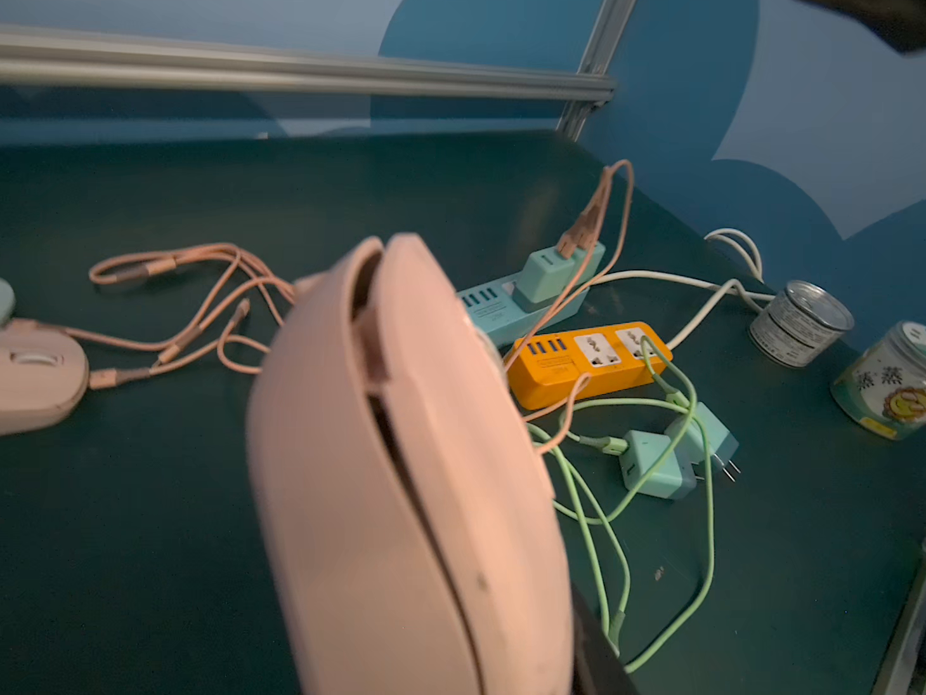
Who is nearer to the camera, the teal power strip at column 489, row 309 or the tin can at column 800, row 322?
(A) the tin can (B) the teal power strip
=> (B) the teal power strip
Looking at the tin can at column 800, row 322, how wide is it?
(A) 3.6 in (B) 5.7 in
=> (A) 3.6 in
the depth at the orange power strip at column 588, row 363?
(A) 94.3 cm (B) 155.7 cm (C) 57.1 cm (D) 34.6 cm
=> (D) 34.6 cm
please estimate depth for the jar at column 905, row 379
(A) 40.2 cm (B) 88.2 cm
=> (A) 40.2 cm
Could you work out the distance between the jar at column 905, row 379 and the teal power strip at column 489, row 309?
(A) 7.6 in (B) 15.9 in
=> (B) 15.9 in
